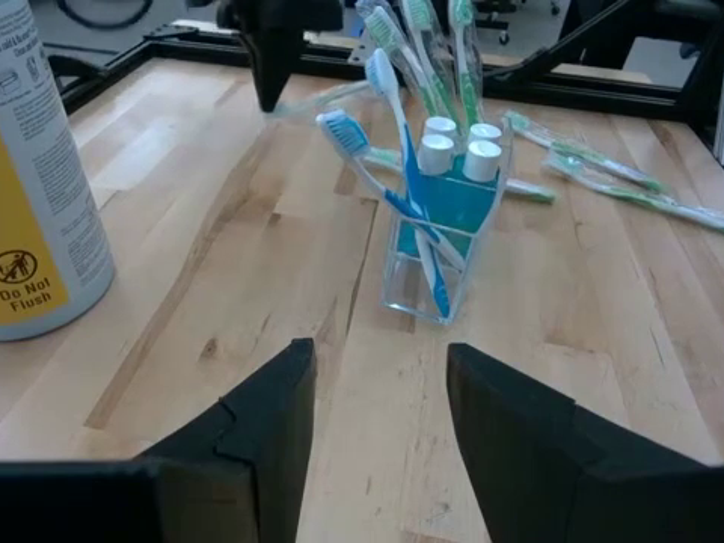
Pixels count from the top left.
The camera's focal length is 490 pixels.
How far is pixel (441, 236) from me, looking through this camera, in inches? 11.5 inches
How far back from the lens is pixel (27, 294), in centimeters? 27.9 centimeters
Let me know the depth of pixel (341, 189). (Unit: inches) 18.1 inches
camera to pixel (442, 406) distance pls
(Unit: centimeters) 29.1 centimeters
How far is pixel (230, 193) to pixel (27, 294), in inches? 7.8 inches
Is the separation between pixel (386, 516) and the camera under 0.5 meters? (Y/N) Y
